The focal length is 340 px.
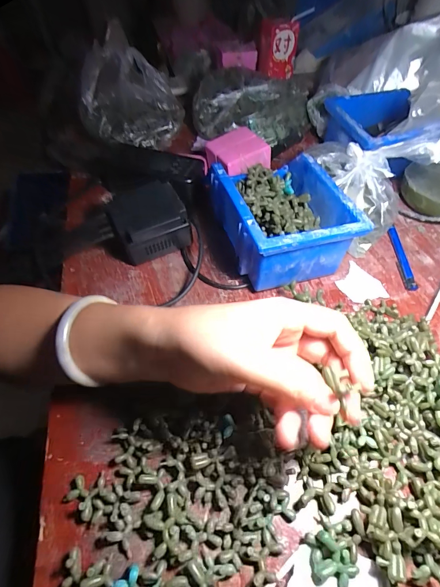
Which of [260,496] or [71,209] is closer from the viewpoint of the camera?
[260,496]

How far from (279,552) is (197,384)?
0.12 metres

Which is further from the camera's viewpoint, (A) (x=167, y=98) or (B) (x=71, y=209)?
(A) (x=167, y=98)

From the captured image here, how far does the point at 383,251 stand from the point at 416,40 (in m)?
0.37

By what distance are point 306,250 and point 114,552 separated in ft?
0.92

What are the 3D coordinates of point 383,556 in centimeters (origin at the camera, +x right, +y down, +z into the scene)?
(10.3, 16.5, 21.9)

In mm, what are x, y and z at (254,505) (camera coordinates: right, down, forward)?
(25, 149, 247)

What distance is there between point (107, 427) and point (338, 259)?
0.27m

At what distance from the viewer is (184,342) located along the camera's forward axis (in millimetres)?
208

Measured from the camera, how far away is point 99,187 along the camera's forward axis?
0.47 meters

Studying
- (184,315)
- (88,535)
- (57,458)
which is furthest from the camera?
(57,458)

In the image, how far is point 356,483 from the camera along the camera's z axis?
9.86 inches

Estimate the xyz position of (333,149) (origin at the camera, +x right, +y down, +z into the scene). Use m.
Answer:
(0.143, -0.183, 0.422)

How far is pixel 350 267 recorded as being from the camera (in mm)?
391

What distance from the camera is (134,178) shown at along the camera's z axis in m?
0.43

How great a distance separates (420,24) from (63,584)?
2.515 ft

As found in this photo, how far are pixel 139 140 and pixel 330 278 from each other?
37.2 centimetres

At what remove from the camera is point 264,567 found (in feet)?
0.75

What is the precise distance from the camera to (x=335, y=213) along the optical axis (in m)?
0.36

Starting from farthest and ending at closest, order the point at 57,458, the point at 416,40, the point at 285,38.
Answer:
the point at 285,38, the point at 416,40, the point at 57,458

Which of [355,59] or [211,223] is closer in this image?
[211,223]

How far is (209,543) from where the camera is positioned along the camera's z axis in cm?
24.0

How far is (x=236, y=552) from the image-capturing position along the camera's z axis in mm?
231
